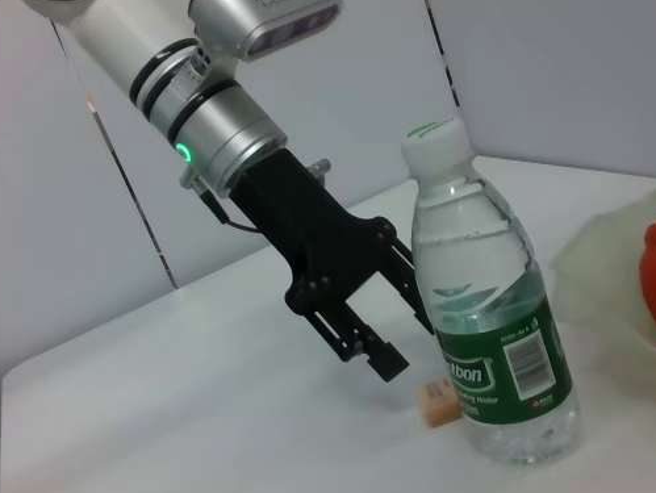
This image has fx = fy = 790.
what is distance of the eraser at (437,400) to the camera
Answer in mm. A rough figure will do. Depth: 477 millimetres.
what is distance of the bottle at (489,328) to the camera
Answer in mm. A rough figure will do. Depth: 386 millimetres.
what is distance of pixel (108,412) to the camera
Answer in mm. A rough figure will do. Depth: 663 millimetres.
